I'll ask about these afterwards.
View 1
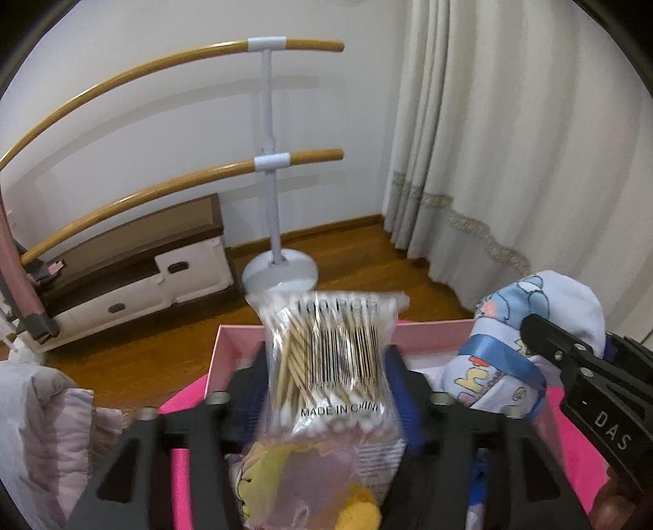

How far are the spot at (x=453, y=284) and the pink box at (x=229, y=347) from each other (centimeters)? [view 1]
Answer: around 120.1 centimetres
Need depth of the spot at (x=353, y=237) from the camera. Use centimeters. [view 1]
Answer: around 160.8 centimetres
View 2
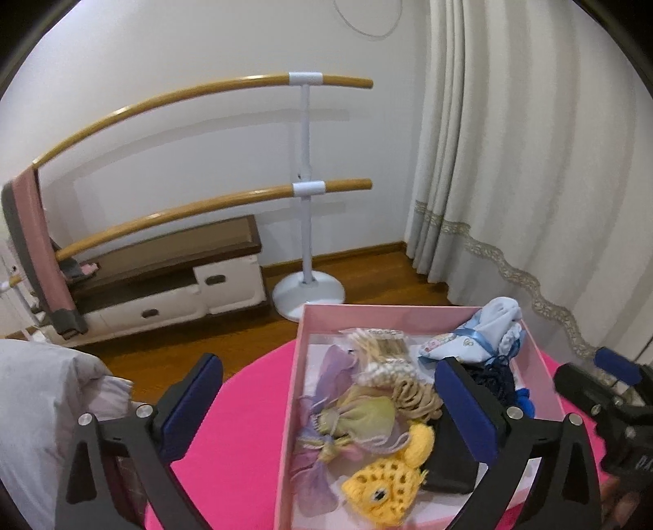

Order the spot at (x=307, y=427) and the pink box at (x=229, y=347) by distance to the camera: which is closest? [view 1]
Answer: the spot at (x=307, y=427)
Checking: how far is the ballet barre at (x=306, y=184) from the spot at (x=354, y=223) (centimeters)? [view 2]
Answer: around 65.2 centimetres
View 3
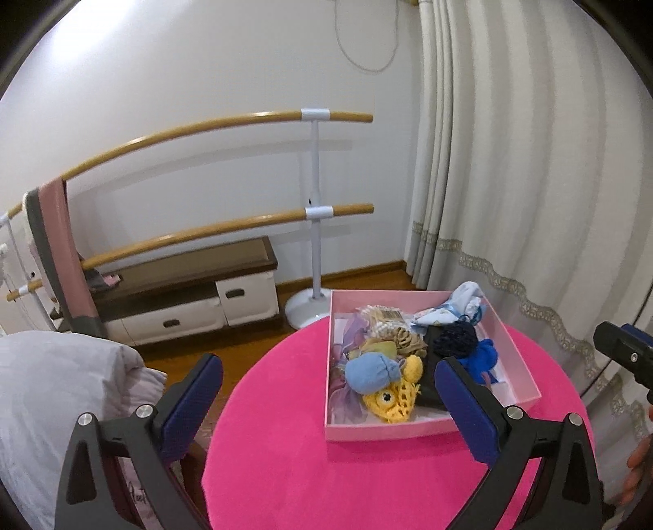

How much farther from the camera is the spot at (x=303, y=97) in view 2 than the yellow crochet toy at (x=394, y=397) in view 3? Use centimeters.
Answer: 51.1 centimetres
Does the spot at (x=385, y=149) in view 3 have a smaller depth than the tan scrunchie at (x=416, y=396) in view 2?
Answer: nope
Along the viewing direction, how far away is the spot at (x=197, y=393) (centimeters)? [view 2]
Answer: around 8.1 centimetres
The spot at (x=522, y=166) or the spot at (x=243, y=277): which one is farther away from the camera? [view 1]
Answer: the spot at (x=243, y=277)
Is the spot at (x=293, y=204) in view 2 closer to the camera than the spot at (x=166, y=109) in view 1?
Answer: nope
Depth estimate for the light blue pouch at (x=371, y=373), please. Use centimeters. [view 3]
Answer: around 26.8 centimetres
